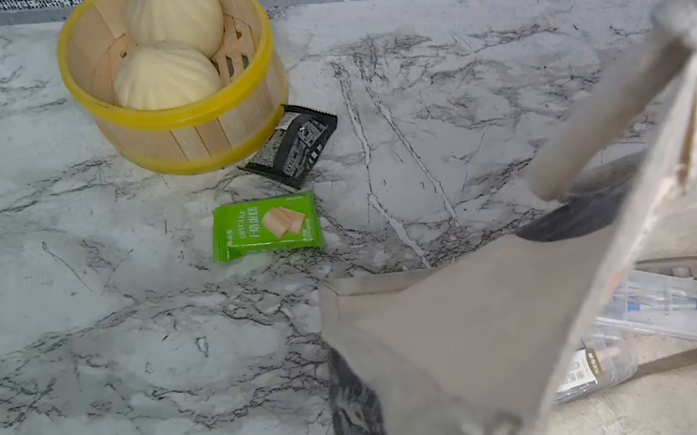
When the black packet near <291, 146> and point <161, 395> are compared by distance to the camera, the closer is point <161, 395>.
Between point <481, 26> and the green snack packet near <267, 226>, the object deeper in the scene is point <481, 26>.
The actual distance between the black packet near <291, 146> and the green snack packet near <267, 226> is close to seven centimetres.
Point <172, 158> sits forty-two centimetres from the camera.
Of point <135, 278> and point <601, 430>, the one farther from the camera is point <135, 278>.
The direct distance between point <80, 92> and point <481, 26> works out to thirty-seven centimetres.
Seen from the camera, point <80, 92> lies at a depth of forty centimetres.
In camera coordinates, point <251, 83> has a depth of forty centimetres.
